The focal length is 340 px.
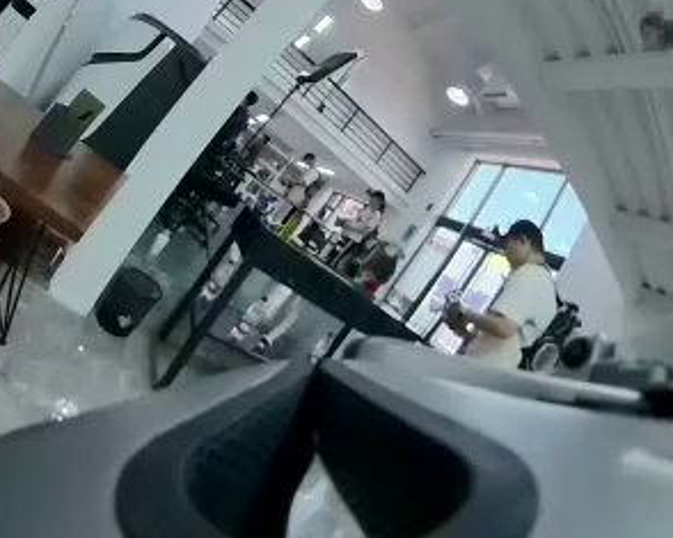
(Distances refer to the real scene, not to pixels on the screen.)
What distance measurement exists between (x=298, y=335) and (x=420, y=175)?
716.4 cm

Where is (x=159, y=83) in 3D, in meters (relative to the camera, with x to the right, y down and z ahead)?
(-0.935, -0.948, 1.489)

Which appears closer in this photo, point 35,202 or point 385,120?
point 35,202

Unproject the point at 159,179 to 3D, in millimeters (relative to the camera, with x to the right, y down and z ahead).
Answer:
(-744, -354, 1297)

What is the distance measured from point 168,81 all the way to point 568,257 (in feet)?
19.570

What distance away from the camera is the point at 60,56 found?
126.4cm

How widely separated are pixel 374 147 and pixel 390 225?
1.971 m

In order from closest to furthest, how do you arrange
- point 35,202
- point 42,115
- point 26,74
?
point 35,202 < point 42,115 < point 26,74

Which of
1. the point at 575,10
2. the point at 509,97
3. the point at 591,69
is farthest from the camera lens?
the point at 509,97

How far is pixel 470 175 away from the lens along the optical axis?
800.0cm

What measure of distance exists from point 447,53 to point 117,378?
301.30 inches

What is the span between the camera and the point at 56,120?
0.587m

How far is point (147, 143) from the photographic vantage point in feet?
4.045

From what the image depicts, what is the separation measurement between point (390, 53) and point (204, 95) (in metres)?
7.144

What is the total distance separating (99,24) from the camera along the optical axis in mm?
1393

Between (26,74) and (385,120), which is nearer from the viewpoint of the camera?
(26,74)

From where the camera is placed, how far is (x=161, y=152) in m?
1.264

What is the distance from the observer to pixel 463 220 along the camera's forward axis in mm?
7613

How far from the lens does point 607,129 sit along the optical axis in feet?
7.323

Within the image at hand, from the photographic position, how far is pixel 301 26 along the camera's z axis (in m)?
1.277

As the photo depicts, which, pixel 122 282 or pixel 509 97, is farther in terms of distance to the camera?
pixel 509 97

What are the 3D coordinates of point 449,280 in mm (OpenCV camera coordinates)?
(2370, 283, 7252)

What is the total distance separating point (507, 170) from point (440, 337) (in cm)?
395.2
